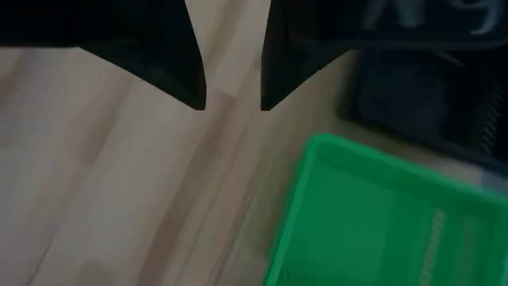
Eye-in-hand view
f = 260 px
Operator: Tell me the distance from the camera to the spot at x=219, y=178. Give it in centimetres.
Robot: roughly 34.9cm
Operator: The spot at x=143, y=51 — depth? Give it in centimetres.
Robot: roughly 6.1cm
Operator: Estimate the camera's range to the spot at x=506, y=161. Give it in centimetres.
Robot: roughly 37.9cm
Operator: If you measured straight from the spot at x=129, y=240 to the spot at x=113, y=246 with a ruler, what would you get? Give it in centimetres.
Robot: roughly 2.1cm
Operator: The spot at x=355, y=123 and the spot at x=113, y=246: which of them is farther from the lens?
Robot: the spot at x=355, y=123
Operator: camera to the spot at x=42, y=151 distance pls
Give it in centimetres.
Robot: roughly 32.0cm
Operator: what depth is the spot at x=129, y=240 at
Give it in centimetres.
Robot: roughly 32.8cm
